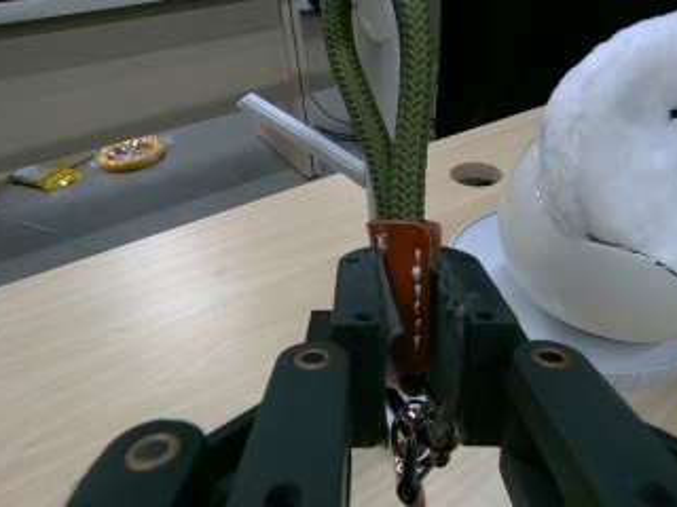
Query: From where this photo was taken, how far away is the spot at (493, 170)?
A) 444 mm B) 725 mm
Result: A
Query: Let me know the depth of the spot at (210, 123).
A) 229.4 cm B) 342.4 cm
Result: A
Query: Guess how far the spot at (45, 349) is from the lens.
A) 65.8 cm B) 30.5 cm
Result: B
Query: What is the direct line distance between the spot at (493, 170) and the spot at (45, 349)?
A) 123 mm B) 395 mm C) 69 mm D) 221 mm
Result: B
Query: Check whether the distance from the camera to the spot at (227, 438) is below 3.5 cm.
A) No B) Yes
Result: A
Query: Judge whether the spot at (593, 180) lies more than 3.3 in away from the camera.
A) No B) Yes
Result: B
